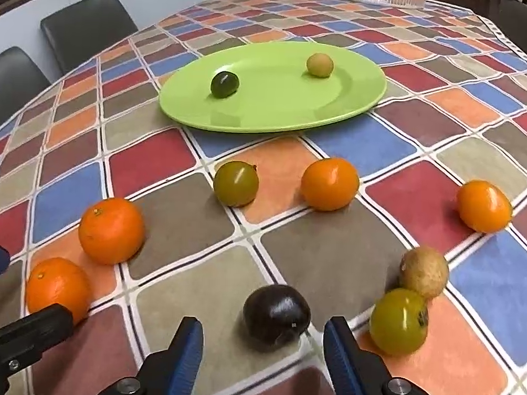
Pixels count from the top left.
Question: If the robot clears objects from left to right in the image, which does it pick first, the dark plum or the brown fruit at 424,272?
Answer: The dark plum

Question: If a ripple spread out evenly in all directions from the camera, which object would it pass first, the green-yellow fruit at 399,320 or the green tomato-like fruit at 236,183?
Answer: The green-yellow fruit

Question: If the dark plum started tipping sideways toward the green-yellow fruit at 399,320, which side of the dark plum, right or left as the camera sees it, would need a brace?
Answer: Right

